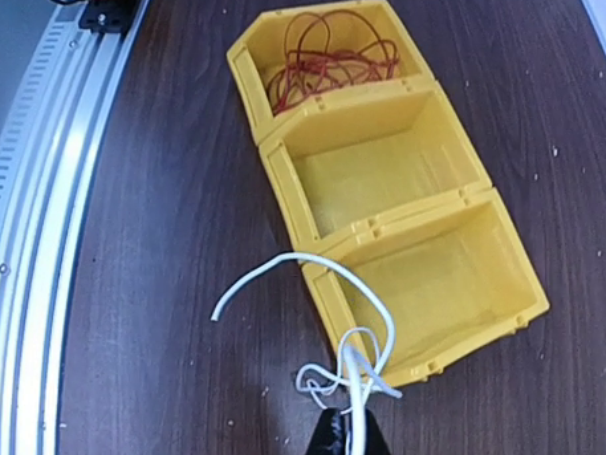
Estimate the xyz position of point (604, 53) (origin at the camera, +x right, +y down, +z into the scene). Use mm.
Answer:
(493, -279, 583)

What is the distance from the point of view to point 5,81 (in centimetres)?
43.9

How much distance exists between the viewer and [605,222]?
46.9cm

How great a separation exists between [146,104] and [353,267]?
0.904 feet

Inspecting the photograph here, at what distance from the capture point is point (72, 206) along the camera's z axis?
406mm

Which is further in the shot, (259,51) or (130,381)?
(259,51)

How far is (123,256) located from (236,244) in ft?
0.35

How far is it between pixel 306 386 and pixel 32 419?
255 mm

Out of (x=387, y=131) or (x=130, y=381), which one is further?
(x=387, y=131)

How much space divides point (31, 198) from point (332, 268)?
1.010 feet

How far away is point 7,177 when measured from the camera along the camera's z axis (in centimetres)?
40.4

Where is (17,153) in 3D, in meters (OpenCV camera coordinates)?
(-0.308, -0.072, 0.414)

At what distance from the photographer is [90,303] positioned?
37.9 cm

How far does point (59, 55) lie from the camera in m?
0.46

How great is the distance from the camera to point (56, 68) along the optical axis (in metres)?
0.45

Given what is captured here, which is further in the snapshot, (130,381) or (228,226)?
(228,226)

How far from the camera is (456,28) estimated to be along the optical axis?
0.55m

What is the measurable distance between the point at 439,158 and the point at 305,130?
0.14 m

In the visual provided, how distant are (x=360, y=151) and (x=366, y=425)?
1.286 ft

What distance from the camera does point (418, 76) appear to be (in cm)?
40.6

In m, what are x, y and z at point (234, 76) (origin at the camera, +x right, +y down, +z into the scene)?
(-0.078, -0.166, 0.475)

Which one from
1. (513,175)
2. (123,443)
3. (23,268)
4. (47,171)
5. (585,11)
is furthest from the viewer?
(585,11)

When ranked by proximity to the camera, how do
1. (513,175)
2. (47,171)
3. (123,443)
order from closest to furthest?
(123,443)
(47,171)
(513,175)
